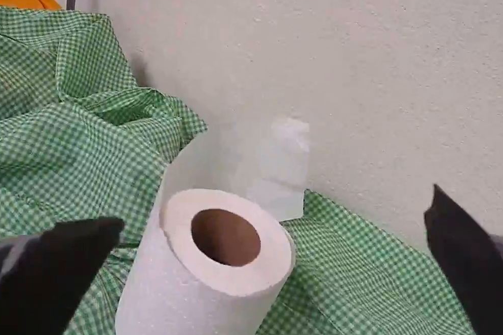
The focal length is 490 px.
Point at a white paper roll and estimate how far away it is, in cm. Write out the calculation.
Pixel: (166, 319)
Edges: (133, 264), (262, 319)
Apparent span = sqrt((262 - 133)^2 + (319 - 264)^2) = 140 px
True span ≈ 8.4 cm
Depth = focal length * true span / apparent span = 490 * 8.4 / 140 = 29.4 cm
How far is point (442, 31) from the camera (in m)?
0.454
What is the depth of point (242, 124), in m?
0.412
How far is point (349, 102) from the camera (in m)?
0.531
